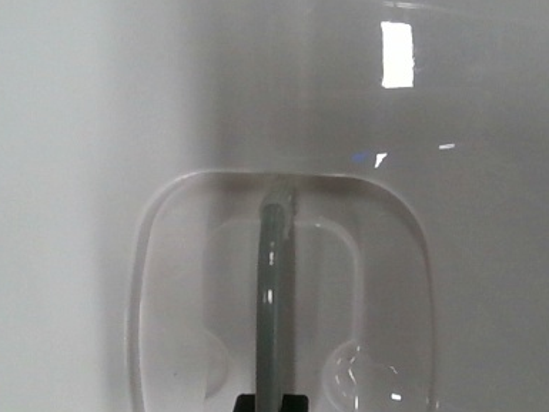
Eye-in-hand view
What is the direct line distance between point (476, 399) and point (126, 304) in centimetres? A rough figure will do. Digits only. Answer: 12
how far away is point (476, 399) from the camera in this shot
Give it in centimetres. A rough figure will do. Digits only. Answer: 18
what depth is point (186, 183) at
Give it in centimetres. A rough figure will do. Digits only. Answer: 18
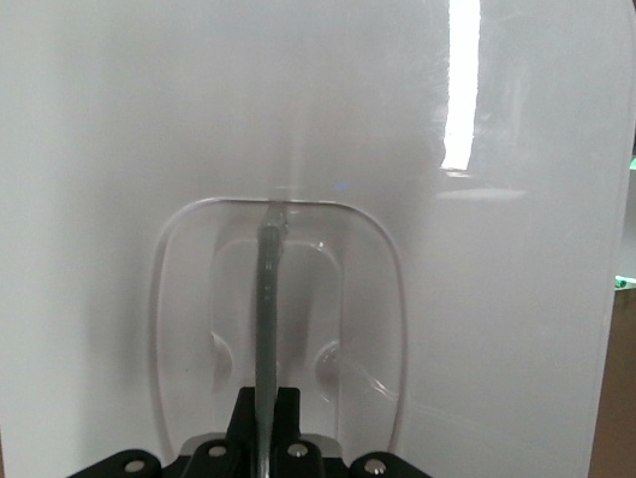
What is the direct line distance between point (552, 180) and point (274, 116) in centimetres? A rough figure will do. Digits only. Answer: 10
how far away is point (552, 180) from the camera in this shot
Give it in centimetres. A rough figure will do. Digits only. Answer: 17
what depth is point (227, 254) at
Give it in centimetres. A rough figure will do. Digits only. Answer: 17
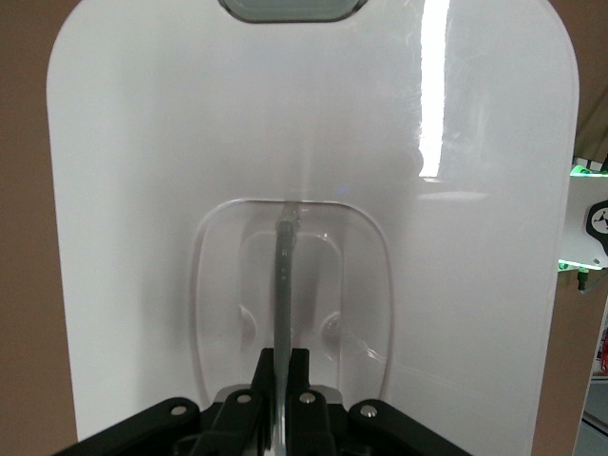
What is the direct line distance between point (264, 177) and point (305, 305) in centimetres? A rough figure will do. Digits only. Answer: 6
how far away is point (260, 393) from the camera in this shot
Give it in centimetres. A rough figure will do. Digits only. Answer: 12
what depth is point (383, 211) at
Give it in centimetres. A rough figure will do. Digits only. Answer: 17
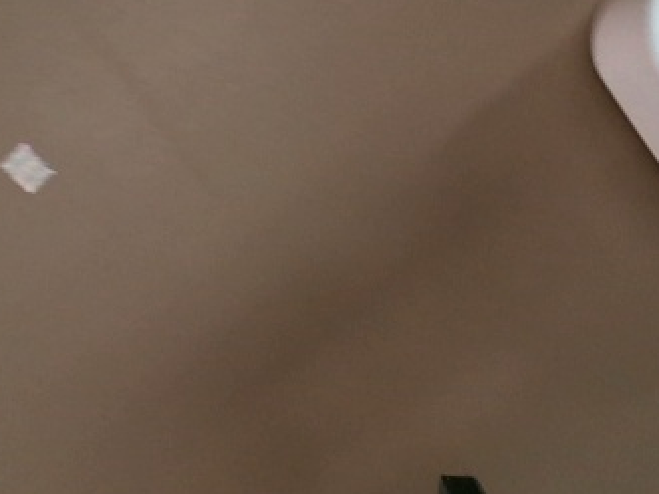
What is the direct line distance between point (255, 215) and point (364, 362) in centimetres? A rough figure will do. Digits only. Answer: 13
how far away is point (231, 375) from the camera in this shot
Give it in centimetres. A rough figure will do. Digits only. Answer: 54
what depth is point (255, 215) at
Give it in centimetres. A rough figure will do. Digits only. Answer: 53
